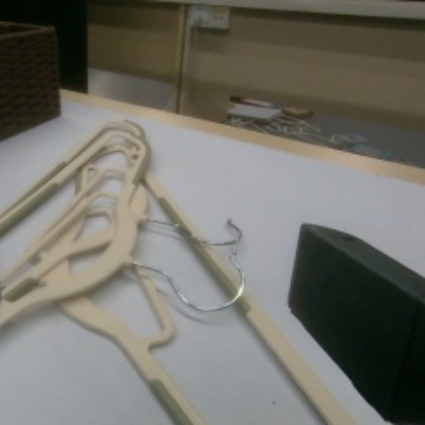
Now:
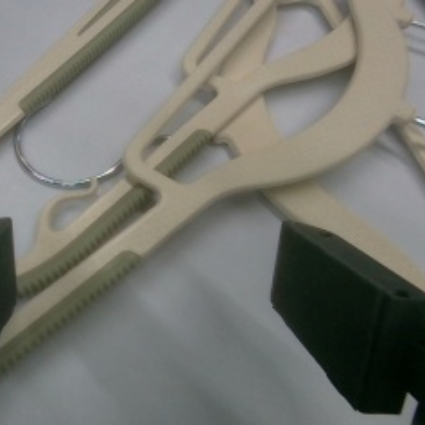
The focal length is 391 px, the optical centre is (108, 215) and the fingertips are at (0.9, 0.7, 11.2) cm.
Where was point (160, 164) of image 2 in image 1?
[3, 294]
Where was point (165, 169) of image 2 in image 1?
[6, 297]
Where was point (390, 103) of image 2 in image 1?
[121, 256]
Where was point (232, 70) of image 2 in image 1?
[54, 248]
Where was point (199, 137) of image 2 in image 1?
[28, 281]
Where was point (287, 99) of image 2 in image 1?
[81, 260]
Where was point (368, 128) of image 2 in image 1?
[109, 267]
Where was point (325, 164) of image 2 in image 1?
[87, 285]
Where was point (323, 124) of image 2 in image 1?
[89, 268]
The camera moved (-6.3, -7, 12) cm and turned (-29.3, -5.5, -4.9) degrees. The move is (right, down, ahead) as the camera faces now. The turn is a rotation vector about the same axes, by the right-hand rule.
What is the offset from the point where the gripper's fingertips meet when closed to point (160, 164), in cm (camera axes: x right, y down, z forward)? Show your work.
In image 1: (3, 294)
Lens distortion: small
Corrected for the turn = (3, 294) rotated by (29.3, 5.5, 4.9) degrees = (43, 81)
Disparity in x = 43 - 160 = -117 px
Pixels from centre = 43 - 108 = -65 px
Depth = (focal length * move right - pixels from centre * move ahead) / disparity = (391 * (-6.3) - (-65) * 12) / (-117) = (-2463.3 - (-780)) / (-117) = -1683.3 / (-117) = 14.4 cm
Right of the camera = (x - centre x) * depth / focal length = (160 - 108) * 14.4 / 391 = 1.9 cm
Down from the camera = (y - centre y) * depth / focal length = (164 - 215) * 14.4 / 391 = -1.9 cm
Offset = (right, down, depth) - fingertips = (1.9, -1.9, 14.4) - (0.9, 0.7, 11.2) = (1.0, -2.6, 3.2) cm
Between the fingers? no
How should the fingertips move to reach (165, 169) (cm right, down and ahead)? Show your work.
In image 1: (6, 297)
Lens distortion: small
Corrected for the turn = (6, 297) rotated by (29.3, 5.5, 4.9) degrees = (46, 85)
Disparity in x = 46 - 165 = -119 px
Pixels from centre = 46 - 108 = -62 px
Depth = (focal length * move right - pixels from centre * move ahead) / disparity = (391 * (-6.3) - (-62) * 12) / (-119) = (-2463.3 - (-744)) / (-119) = -1719.3 / (-119) = 14.4 cm
Right of the camera = (x - centre x) * depth / focal length = (165 - 108) * 14.4 / 391 = 2.1 cm
Down from the camera = (y - centre y) * depth / focal length = (169 - 215) * 14.4 / 391 = -1.7 cm
Offset = (right, down, depth) - fingertips = (2.1, -1.7, 14.4) - (0.9, 0.7, 11.2) = (1.2, -2.4, 3.2) cm
Between the fingers? no
